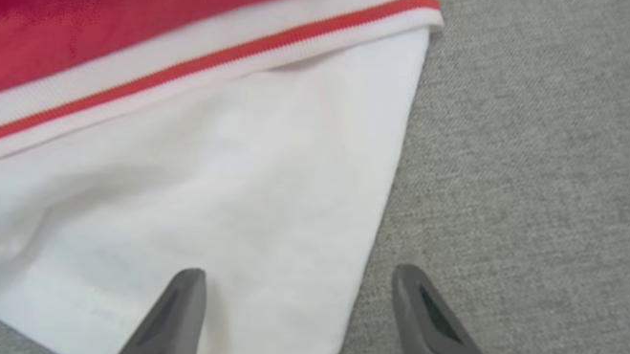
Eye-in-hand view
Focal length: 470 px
distance camera the point at (205,151)
In mm, please. Reply in plain English.
That's 128 millimetres.
Tell me the distance between the camera and the point at (250,259). In mm, please. Reply in plain English.
About 116 millimetres.
the point at (87,203) further than 200 millimetres from cam
(yes/no)
no
From the camera, how far is the point at (197,159) (mm)? Reply in plain English.
The depth is 127 millimetres.
Find the depth of the point at (185,148). In mm, please. Reply in plain English.
The point at (185,148) sits about 127 millimetres away.
Judging from the image, how far is the point at (367,240) from the point at (185,148) (mm)? Reply in plain English.
My estimate is 54 millimetres.
